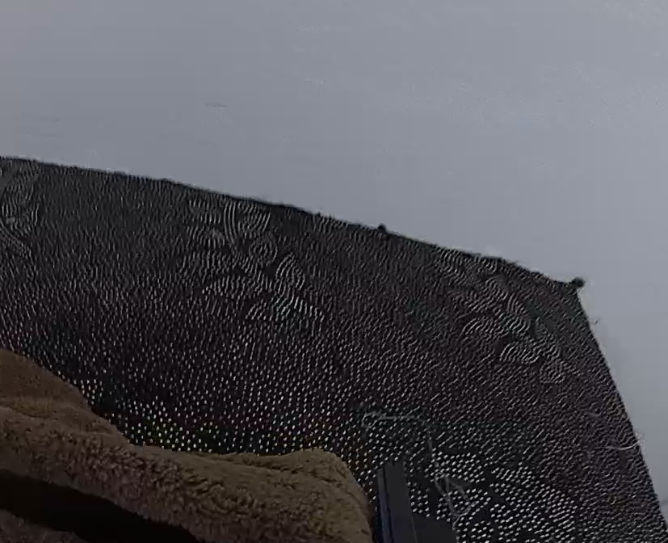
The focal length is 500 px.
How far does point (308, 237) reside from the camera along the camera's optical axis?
0.974 feet

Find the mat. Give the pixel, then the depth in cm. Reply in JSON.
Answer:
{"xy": [269, 305], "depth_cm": 24.4}

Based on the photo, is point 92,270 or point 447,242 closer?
point 92,270

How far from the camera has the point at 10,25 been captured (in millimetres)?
247

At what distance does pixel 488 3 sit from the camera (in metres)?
0.240

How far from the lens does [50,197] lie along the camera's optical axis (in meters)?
0.264

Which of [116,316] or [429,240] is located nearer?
[116,316]

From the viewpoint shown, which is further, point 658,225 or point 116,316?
point 658,225

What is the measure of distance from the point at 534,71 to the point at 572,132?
4.9 centimetres

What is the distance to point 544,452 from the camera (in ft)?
0.697

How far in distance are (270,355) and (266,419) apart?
0.114 ft

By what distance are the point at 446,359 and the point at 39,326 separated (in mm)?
197

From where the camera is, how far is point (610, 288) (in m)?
0.359

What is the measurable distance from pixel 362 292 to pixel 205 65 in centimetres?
16.6

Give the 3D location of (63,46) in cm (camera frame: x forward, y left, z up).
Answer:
(26.2, 17.2, 14.9)

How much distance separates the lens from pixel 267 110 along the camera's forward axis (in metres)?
0.297

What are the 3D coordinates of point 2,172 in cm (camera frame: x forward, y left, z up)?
(27.3, 21.9, 7.2)

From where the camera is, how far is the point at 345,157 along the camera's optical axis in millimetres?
314
